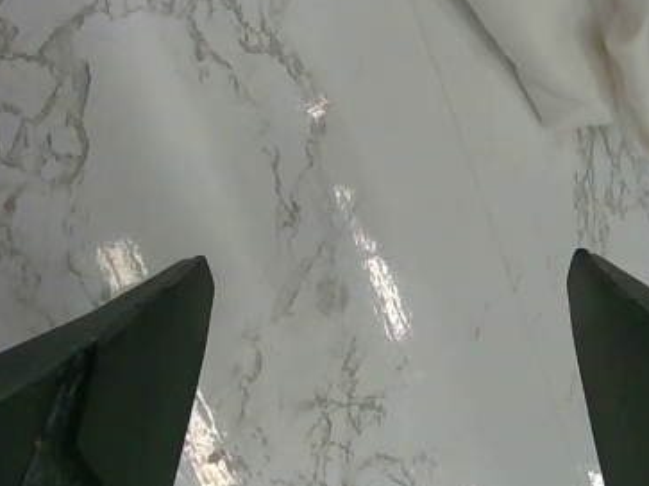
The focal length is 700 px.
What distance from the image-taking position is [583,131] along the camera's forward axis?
0.309 m

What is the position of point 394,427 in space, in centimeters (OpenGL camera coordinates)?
(2.4, -6.3, -24.4)

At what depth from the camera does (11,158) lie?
0.183 m

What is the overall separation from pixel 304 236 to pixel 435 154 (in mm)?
65

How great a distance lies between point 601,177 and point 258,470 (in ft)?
0.663

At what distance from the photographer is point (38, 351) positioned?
10.0 centimetres

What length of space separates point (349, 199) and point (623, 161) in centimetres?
16.3

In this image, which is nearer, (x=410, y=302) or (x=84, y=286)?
(x=84, y=286)

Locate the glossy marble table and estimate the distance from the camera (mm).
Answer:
(370, 274), 241 mm

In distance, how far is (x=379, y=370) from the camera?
24.2cm

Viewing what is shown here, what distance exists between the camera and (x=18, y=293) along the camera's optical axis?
18.3 centimetres

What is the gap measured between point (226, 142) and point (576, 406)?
7.47 inches

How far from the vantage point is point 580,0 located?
26.4cm

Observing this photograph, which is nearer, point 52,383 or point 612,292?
point 52,383

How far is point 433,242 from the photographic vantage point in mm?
257

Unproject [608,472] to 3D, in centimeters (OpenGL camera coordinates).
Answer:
(5.0, -4.1, -12.2)

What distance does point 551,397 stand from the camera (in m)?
0.288
